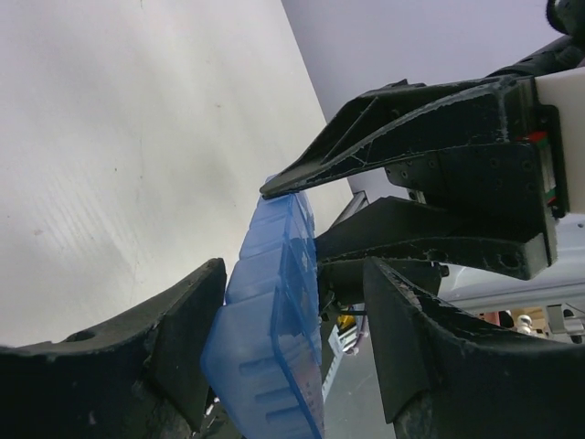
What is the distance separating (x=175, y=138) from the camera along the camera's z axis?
0.308m

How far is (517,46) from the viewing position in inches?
22.17

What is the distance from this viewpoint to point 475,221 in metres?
0.167

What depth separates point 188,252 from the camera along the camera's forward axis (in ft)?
0.948

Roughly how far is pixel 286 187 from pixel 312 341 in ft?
0.260

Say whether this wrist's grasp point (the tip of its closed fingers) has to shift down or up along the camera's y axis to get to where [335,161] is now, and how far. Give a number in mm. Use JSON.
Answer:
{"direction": "up", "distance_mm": 46}

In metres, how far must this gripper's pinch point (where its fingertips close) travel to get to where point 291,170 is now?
0.060

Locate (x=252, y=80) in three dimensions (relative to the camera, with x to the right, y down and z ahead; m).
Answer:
(-0.058, -0.176, 0.454)

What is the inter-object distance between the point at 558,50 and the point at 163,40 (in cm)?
30.6

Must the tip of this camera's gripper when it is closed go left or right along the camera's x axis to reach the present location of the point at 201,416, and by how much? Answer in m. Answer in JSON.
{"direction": "left", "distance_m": 0.026}

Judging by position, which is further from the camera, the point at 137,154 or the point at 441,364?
the point at 137,154

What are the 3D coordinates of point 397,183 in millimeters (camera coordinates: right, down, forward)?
(61, -22, 221)

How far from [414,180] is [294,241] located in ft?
0.313

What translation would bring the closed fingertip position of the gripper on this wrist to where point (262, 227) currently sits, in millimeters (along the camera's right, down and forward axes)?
(-13, -16, 3)

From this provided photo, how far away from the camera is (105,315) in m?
0.217

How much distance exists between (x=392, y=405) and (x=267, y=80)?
469mm

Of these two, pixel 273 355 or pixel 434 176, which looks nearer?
pixel 273 355

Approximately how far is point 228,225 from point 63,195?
0.150 metres

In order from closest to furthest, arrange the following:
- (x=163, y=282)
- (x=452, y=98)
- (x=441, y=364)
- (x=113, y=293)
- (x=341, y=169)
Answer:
(x=441, y=364), (x=452, y=98), (x=341, y=169), (x=113, y=293), (x=163, y=282)

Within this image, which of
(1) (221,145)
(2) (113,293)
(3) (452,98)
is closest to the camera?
(3) (452,98)

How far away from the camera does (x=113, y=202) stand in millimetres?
241

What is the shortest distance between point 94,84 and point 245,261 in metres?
0.207

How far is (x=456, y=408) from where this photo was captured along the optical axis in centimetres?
6.3

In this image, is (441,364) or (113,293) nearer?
(441,364)

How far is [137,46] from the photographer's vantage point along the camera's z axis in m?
0.296

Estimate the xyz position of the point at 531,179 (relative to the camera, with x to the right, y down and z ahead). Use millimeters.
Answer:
(92, -15, 138)

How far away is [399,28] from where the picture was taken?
61.6 cm
